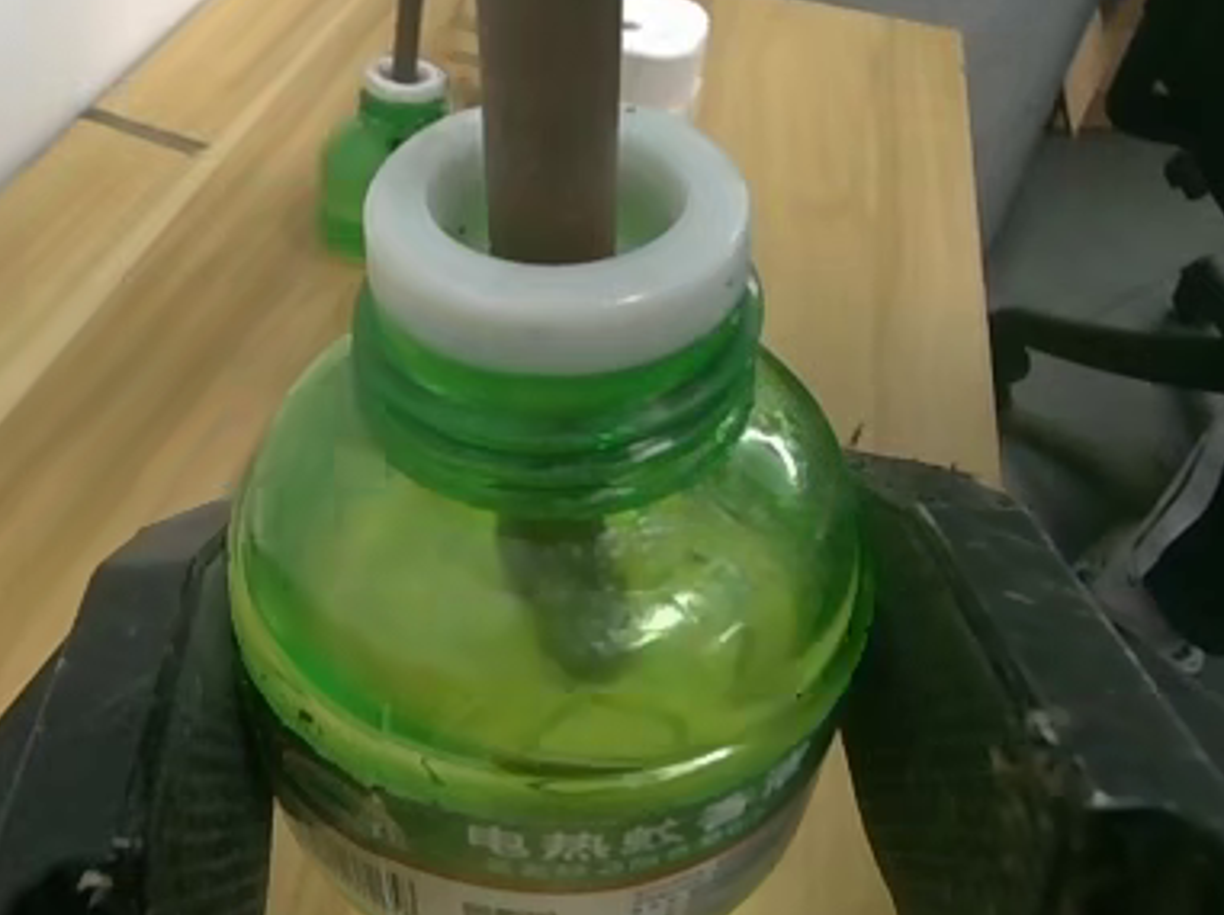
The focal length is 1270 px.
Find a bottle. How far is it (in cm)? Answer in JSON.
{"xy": [554, 582], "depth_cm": 7.0}
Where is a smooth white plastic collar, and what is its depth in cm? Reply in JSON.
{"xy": [624, 309], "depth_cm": 6.3}
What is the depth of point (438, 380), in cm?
6.7
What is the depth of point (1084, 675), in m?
0.065
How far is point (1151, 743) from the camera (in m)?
0.061
